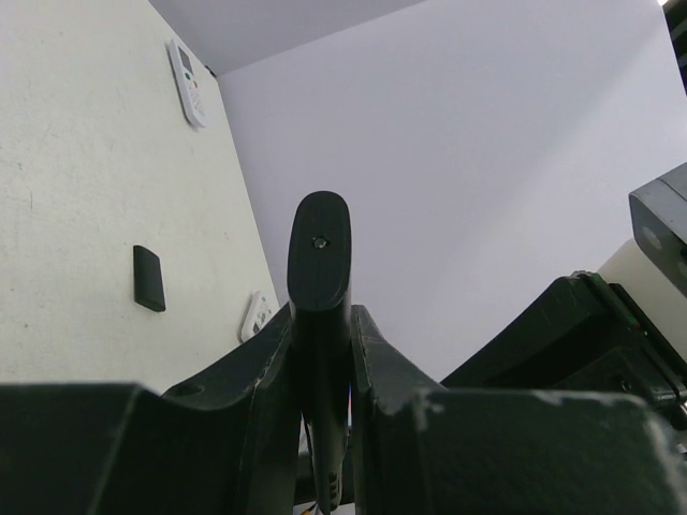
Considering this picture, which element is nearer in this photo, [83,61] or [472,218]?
[83,61]

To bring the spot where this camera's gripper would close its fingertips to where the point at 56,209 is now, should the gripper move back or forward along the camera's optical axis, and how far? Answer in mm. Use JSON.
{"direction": "forward", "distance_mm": 182}

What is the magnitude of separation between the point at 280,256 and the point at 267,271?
2.11 inches

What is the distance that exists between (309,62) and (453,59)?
309mm

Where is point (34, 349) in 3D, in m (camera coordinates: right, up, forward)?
(-0.202, -0.057, 0.275)

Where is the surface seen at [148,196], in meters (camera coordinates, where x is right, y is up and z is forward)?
(-0.219, 0.074, 0.476)

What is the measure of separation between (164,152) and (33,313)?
32.4cm

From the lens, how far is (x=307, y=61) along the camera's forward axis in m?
0.927

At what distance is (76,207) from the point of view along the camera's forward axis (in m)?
0.354

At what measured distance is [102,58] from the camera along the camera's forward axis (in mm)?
468

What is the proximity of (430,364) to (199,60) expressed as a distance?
0.788m

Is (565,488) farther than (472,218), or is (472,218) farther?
(472,218)

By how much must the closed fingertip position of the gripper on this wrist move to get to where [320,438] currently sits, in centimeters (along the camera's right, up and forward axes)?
(-0.1, -3.6, -2.1)

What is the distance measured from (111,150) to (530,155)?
75.0 centimetres

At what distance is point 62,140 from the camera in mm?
363

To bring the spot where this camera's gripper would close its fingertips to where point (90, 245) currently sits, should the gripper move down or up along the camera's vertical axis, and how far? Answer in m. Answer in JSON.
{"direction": "up", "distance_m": 0.032}

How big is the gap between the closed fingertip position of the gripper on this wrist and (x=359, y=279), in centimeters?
71.8

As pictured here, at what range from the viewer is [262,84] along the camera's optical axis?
3.073 feet

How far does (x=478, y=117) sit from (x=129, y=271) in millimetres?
735

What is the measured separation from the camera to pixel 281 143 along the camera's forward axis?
0.915m

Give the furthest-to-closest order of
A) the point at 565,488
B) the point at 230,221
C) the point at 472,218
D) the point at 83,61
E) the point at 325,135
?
the point at 325,135
the point at 472,218
the point at 230,221
the point at 83,61
the point at 565,488

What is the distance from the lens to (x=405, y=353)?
0.844 metres

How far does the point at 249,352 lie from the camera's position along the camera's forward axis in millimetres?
95

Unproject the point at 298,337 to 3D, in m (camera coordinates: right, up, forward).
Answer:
(-0.009, -0.017, 0.093)

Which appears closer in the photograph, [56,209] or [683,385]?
[683,385]

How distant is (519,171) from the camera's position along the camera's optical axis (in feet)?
2.766

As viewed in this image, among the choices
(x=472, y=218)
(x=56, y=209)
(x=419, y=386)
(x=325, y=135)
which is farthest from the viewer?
(x=325, y=135)
